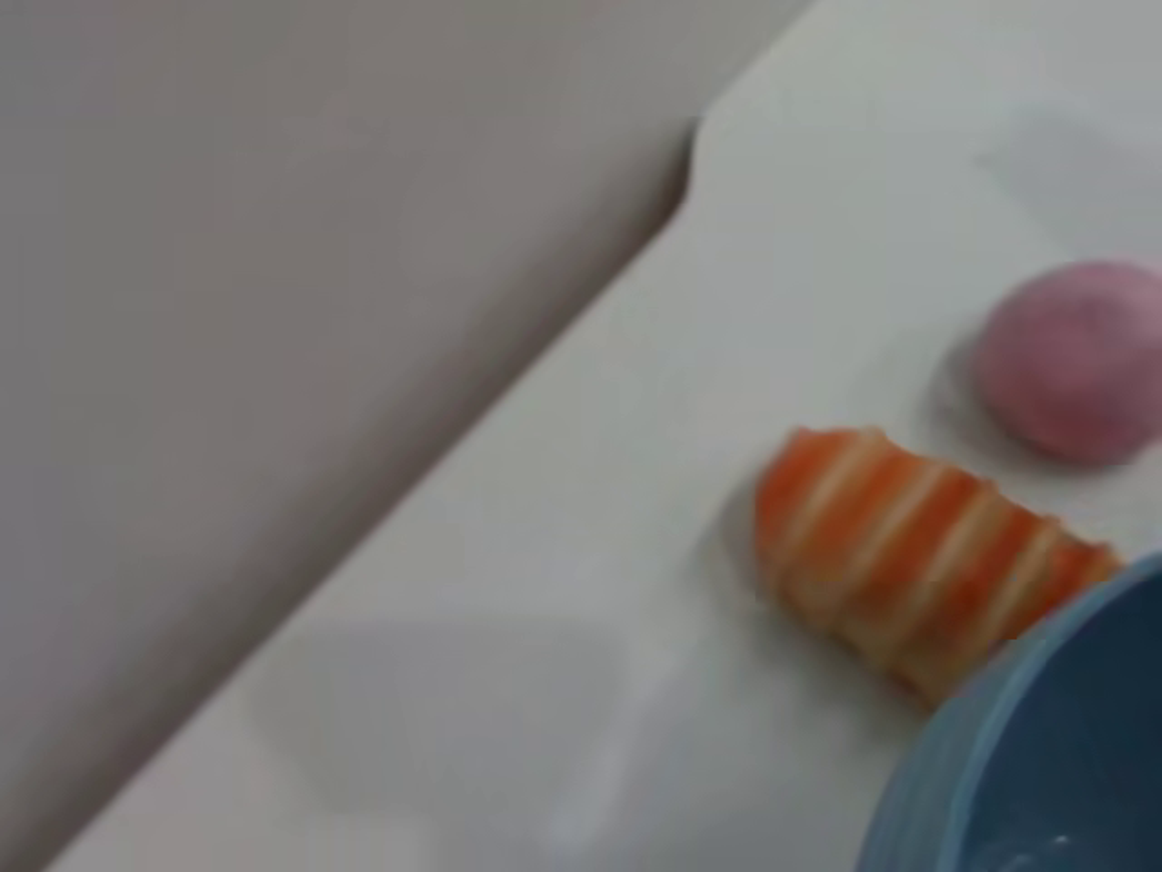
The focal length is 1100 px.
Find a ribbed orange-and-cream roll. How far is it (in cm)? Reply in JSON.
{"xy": [894, 549], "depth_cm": 29.6}
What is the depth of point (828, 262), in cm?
39.5
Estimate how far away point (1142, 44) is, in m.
0.440
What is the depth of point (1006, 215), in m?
0.401
